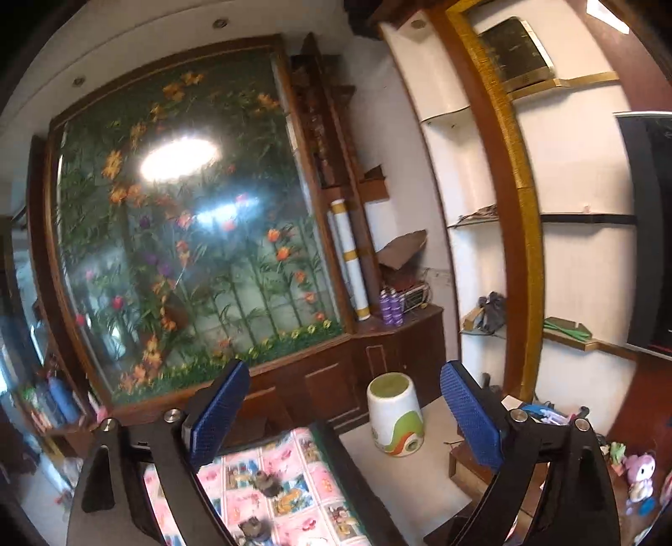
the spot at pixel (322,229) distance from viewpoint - 58.9 inches.
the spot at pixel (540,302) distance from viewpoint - 33.0 inches.
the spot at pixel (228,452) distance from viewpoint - 30.2 inches.
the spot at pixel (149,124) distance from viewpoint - 39.6 inches.
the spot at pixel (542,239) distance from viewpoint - 30.3 inches.
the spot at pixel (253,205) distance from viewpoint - 53.9 inches.
